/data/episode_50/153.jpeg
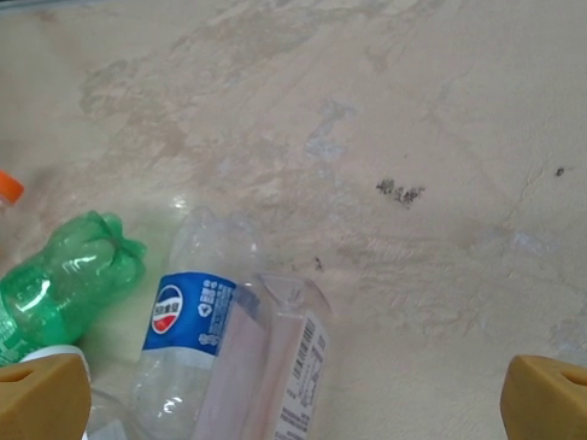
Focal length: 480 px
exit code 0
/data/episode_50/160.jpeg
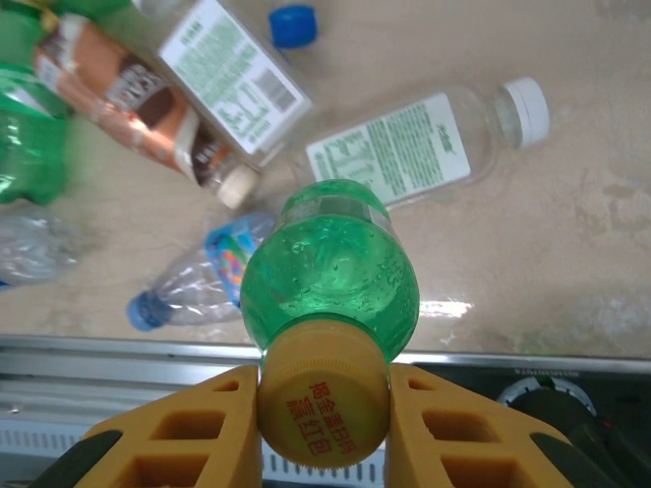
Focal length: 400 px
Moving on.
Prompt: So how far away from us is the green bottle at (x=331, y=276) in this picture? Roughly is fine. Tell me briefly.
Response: Looks like 11 centimetres.

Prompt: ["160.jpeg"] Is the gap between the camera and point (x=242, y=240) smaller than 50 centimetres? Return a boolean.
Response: true

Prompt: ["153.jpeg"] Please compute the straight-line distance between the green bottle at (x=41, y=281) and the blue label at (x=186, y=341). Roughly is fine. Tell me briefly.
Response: Roughly 11 centimetres.

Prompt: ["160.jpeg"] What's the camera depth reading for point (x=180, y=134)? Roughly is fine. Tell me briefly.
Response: 27 centimetres.

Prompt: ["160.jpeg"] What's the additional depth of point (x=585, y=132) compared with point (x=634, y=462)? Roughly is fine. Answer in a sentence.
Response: Point (x=585, y=132) is 8 centimetres farther back.

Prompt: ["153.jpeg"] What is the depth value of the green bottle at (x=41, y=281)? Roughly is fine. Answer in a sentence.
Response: I'd estimate 29 centimetres.

